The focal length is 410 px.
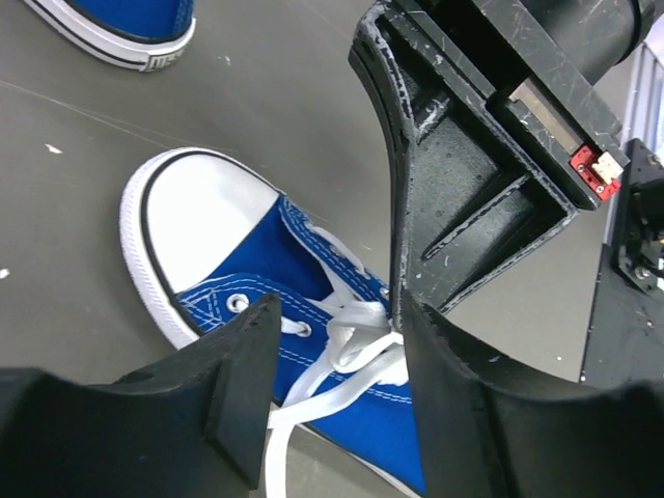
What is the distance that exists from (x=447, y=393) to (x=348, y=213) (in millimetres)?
195

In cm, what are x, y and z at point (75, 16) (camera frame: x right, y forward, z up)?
(-12.3, 18.8, 10.9)

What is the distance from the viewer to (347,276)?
0.185 m

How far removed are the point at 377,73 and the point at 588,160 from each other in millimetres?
76

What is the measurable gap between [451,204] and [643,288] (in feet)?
1.278

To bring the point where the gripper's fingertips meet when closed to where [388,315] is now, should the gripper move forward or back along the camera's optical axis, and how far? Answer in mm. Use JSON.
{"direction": "forward", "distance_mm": 24}

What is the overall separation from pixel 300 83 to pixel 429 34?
0.164m

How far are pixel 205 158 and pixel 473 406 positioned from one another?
163 mm

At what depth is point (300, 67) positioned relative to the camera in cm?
27.7

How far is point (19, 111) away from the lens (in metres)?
0.189

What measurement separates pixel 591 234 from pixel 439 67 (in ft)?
1.197

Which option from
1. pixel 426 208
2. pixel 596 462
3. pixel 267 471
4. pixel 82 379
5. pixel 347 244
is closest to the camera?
pixel 596 462

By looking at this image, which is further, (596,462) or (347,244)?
(347,244)

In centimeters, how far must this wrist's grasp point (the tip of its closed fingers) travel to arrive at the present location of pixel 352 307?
3.7

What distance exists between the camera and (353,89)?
297 mm

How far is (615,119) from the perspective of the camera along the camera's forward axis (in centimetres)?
12.5

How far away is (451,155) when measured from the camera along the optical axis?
15.0 centimetres

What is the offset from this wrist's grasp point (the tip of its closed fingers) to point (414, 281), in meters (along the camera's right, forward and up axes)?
(0.029, 0.010, 0.007)

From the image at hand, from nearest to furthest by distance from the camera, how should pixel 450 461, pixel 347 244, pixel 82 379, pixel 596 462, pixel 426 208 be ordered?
1. pixel 596 462
2. pixel 450 461
3. pixel 426 208
4. pixel 82 379
5. pixel 347 244

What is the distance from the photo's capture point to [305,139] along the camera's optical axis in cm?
26.6

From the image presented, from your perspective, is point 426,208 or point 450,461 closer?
point 450,461

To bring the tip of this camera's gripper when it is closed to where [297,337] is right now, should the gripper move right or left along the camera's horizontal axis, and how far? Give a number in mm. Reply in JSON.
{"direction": "left", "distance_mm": 20}

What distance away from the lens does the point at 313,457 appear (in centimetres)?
22.0

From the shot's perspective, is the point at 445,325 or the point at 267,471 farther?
the point at 267,471

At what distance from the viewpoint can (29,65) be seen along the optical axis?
196mm

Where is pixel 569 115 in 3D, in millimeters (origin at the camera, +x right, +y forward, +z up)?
(72, 125, 42)

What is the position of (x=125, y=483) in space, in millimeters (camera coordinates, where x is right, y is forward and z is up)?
(-27, 50, -29)
